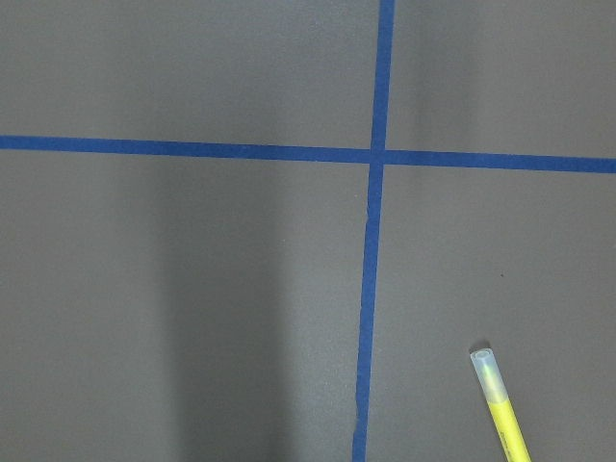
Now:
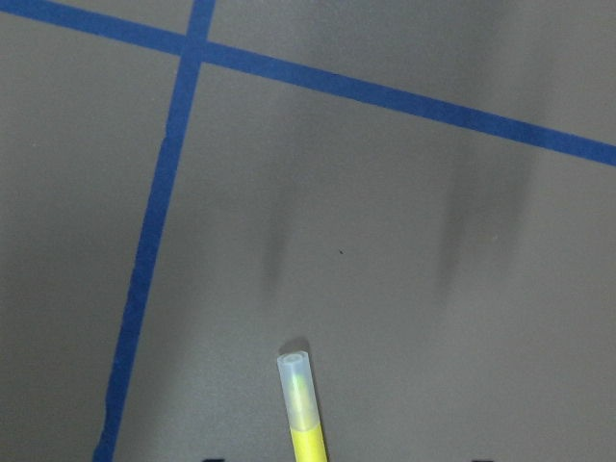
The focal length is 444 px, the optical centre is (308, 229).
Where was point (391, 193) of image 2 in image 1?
[533, 227]
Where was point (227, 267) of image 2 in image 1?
[423, 298]
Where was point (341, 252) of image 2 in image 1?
[502, 275]
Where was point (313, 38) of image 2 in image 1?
[459, 132]
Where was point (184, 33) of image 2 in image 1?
[369, 147]
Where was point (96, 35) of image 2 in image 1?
[312, 161]
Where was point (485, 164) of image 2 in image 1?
[601, 193]
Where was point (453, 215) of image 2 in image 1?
[582, 234]
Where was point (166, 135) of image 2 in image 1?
[368, 217]
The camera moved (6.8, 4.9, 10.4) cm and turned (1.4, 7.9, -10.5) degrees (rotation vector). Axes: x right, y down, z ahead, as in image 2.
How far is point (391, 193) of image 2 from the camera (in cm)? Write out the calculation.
Match in image 1: (533, 227)
Lens distortion: small
Without the rotation = (533, 227) rotated by (-1.4, -7.9, 10.5) degrees = (457, 271)
Shift in y = 271 − 193 = 78 px
Pixels from centre = 271 − 229 = 42 px
Depth = (focal length × move down − pixels from centre × move ahead) ÷ shift = (444 × 4.9 − 42 × 10.4) ÷ 78 = (2175.6 − 436.8) ÷ 78 = 1738.8 ÷ 78 = 22.3 cm
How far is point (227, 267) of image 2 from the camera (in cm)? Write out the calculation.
Match in image 1: (423, 298)
Lens distortion: small
Without the rotation = (423, 298) rotated by (-1.4, -7.9, 10.5) degrees = (345, 321)
Shift in x = 345 − 227 = 118 px
Pixels from centre = 345 − 308 = 37 px
Depth = (focal length × move right − pixels from centre × move ahead) ÷ shift = (444 × 6.8 − 37 × 10.4) ÷ 118 = (3019.2 − 384.8) ÷ 118 = 2634.4 ÷ 118 = 22.3 cm
